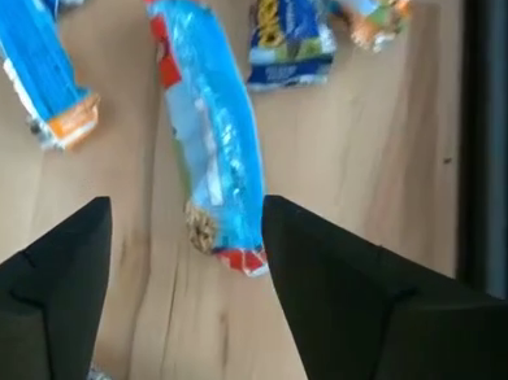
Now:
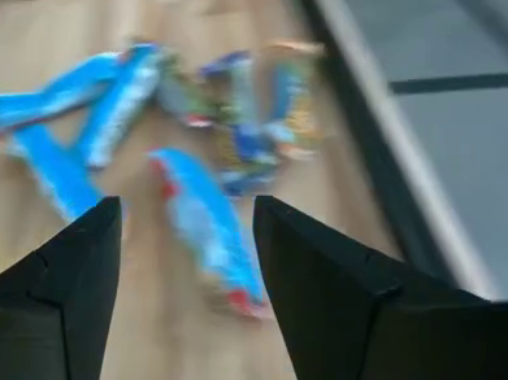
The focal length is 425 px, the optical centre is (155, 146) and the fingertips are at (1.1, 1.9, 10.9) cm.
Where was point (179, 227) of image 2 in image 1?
[177, 129]
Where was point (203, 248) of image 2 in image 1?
[200, 176]
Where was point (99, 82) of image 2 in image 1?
out of view
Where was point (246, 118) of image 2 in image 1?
out of view
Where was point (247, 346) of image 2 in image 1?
[228, 292]
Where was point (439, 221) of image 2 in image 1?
out of view
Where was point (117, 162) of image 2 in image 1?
out of view
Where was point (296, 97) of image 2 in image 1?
out of view
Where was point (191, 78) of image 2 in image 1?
out of view
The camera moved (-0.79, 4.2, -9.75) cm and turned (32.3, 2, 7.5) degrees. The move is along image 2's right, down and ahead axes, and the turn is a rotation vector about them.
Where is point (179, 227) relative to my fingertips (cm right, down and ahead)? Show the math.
Match in image 1: (177, 129)
Lens distortion: small
With the camera's turn undone = (177, 129) rotated by (-32.3, -2, -7.5) degrees = (179, 388)
Disparity in y = 388 - 227 = 161 px
Pixels from centre = 388 - 146 = 242 px
Depth = (focal length * move down - pixels from centre * move ahead) / disparity = (425 * 4.2 - 242 * (-9.75)) / 161 = (1785 - (-2359.5)) / 161 = 4144.5 / 161 = 25.7 cm
Right of the camera = (x - centre x) * depth / focal length = (179 - 155) * 25.7 / 425 = 1.5 cm
Down from the camera = (y - centre y) * depth / focal length = (227 - 146) * 25.7 / 425 = 4.9 cm
Offset = (right, down, depth) - fingertips = (1.5, 4.9, 25.7) - (1.1, 1.9, 10.9) = (0.4, 3.0, 14.8) cm
If I closed now, would that point be between the fingertips? no
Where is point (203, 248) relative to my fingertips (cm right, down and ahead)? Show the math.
Match in image 1: (200, 176)
Lens distortion: small
With the camera's turn undone = (200, 176) rotated by (-32.3, -2, -7.5) degrees = (216, 450)
Disparity in y = 450 - 248 = 202 px
Pixels from centre = 450 - 146 = 304 px
Depth = (focal length * move down - pixels from centre * move ahead) / disparity = (425 * 4.2 - 304 * (-9.75)) / 202 = (1785 - (-2964)) / 202 = 4749 / 202 = 23.5 cm
Right of the camera = (x - centre x) * depth / focal length = (203 - 155) * 23.5 / 425 = 2.7 cm
Down from the camera = (y - centre y) * depth / focal length = (248 - 146) * 23.5 / 425 = 5.6 cm
Offset = (right, down, depth) - fingertips = (2.7, 5.6, 23.5) - (1.1, 1.9, 10.9) = (1.6, 3.7, 12.6) cm
If I closed now, would that point be between the fingertips? no
